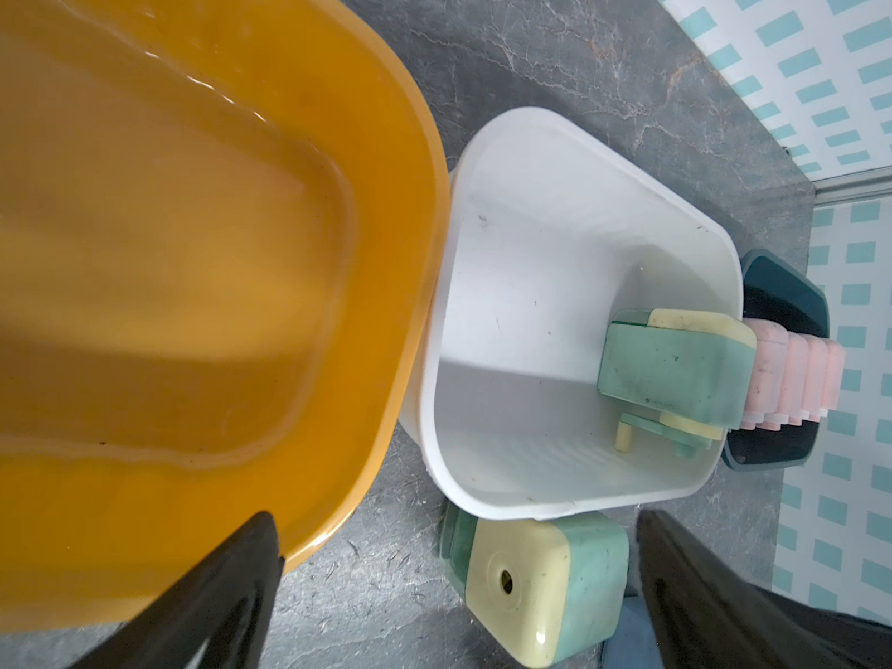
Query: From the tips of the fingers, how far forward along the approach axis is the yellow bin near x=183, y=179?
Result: ~9 centimetres.
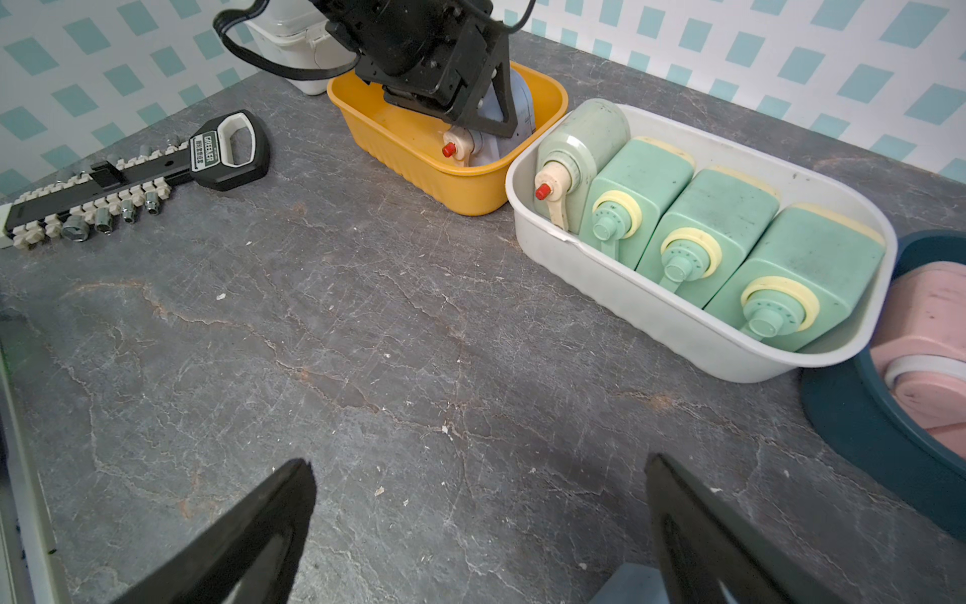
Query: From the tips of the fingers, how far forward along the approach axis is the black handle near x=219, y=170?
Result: ~33 centimetres.
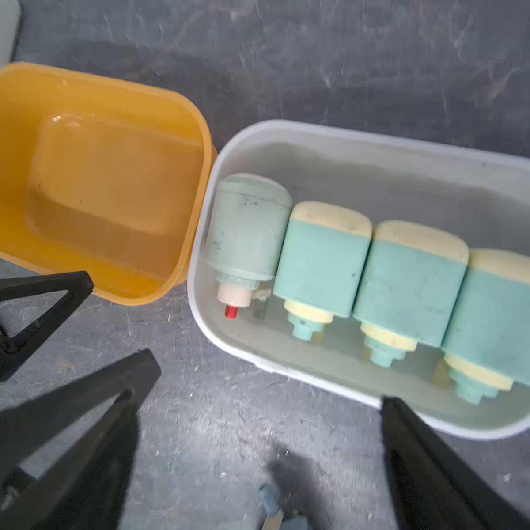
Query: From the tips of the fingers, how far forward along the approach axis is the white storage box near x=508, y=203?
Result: ~15 centimetres.
